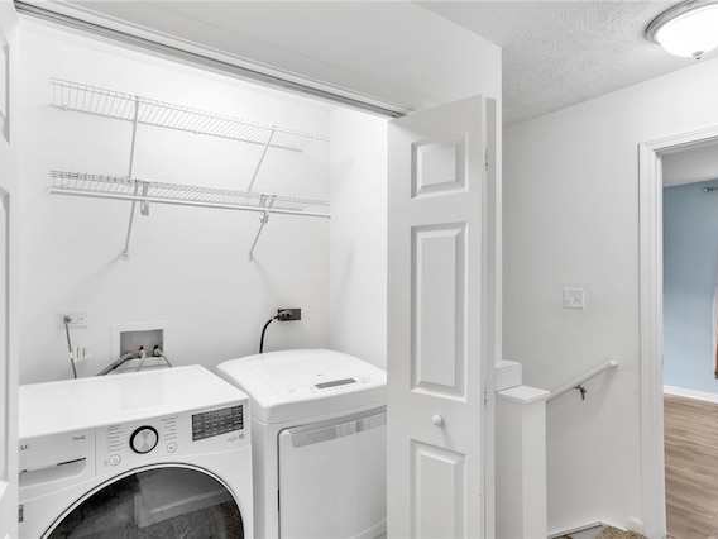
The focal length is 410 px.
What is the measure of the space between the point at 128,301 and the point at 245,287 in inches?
24.2

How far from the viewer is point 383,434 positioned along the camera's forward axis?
1.89 m

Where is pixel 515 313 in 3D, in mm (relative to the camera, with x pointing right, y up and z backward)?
(1005, -282, -2681)

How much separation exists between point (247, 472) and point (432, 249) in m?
1.08

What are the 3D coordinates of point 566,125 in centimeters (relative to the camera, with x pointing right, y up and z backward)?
(120, 83, -241)

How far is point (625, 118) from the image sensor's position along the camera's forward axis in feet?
7.11

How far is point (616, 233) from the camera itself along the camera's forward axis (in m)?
2.20

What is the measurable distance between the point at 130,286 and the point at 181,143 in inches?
31.6

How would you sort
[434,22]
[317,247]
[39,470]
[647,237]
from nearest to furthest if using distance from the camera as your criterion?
[39,470], [434,22], [647,237], [317,247]

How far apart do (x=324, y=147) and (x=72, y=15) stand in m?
1.84

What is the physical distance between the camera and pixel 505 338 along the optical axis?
2751mm

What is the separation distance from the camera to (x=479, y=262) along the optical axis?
137 centimetres

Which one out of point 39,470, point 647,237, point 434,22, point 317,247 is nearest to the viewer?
point 39,470

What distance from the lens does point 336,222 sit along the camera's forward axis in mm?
2652

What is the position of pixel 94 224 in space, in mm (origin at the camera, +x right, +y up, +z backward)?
(-1282, 217, -1964)

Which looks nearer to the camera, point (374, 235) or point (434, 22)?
point (434, 22)

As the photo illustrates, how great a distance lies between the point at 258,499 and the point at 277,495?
0.09 m

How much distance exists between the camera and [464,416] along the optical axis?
4.56 feet

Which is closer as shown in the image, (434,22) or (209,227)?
(434,22)

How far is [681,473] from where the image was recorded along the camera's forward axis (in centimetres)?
285

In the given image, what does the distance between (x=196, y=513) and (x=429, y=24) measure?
1961 millimetres

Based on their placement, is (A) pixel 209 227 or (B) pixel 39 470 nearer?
(B) pixel 39 470

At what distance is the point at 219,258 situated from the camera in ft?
7.61
